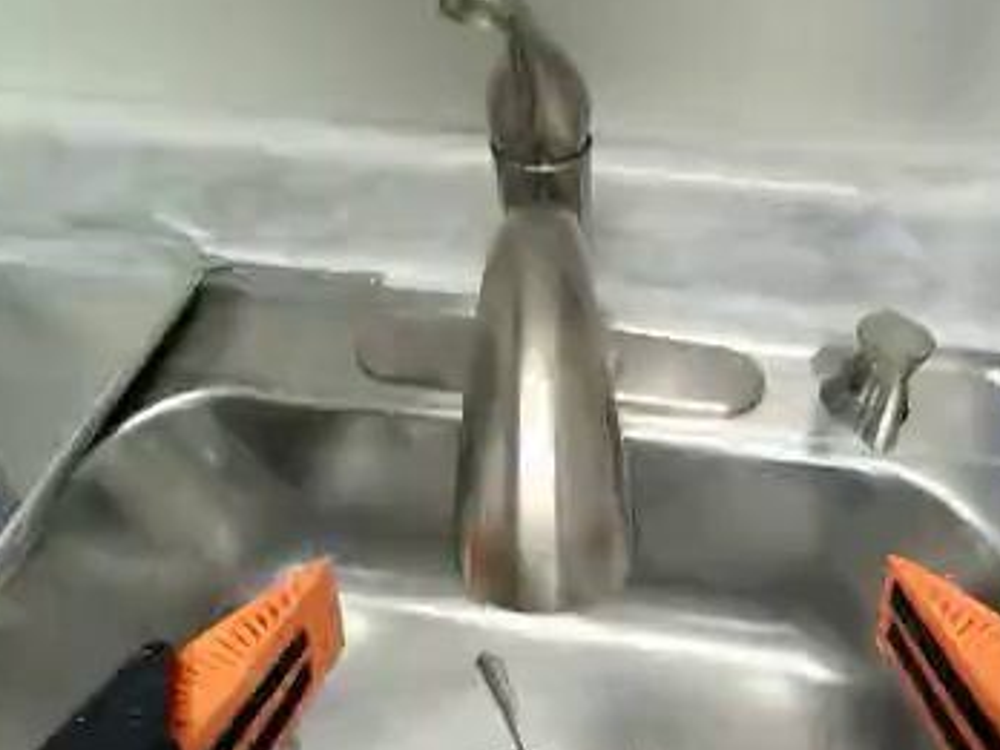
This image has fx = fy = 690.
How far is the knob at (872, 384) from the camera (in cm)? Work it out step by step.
True size ≈ 7.0 cm
Opposite edges: (853, 424), (907, 316)
Size in the image = √((907 − 853)² + (424 − 316)²) = 121 px
Distance = focal length × true size ÷ size in the image = 690 × 7.0 ÷ 121 = 39.9 cm
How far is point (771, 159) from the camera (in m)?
0.42
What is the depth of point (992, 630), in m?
0.14
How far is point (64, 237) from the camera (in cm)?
48.7
